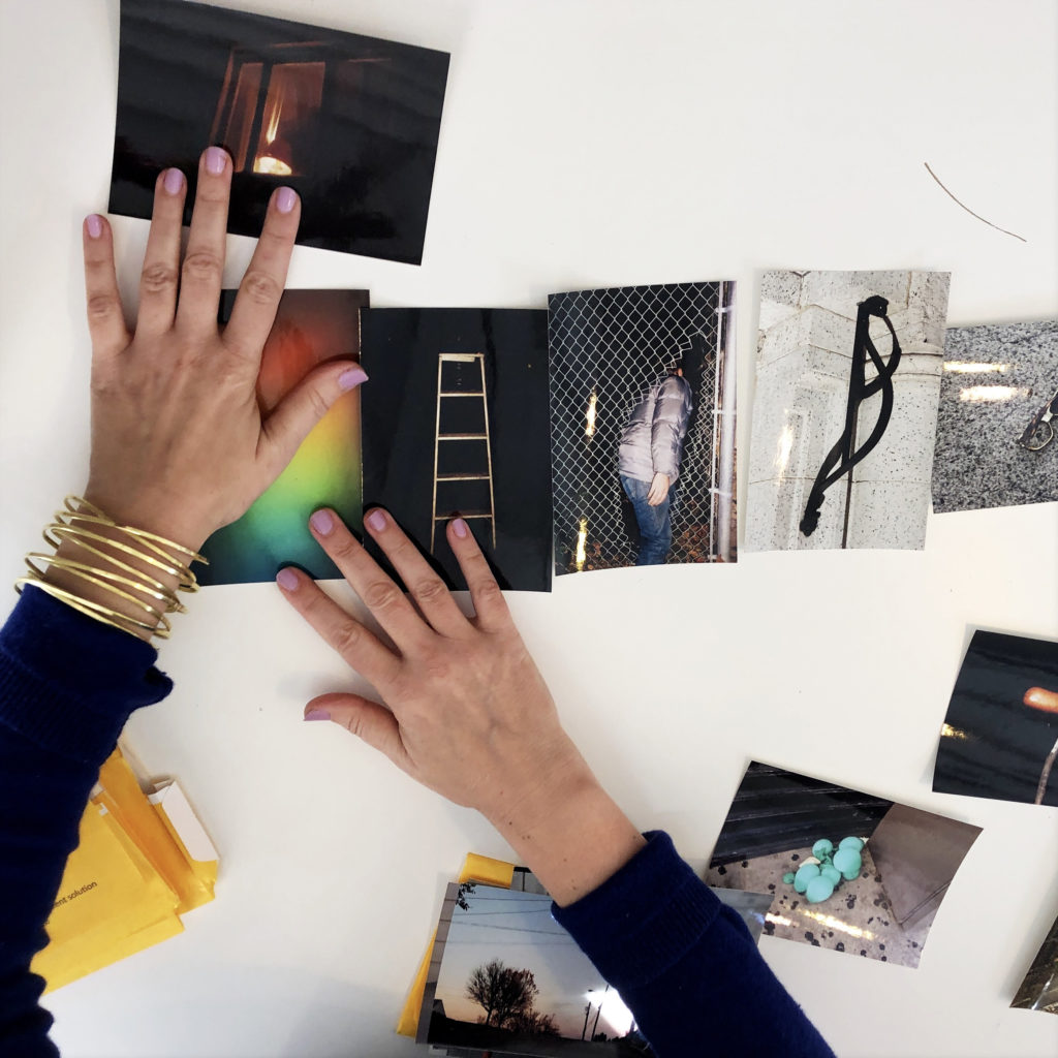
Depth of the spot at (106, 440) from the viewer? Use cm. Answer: 50.8
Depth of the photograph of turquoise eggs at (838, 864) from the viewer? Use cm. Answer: 59.8
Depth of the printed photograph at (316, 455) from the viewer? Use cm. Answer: 54.4
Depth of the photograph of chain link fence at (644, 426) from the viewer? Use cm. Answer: 55.2
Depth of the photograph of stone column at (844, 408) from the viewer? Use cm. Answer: 55.7
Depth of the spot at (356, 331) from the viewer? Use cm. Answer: 53.6
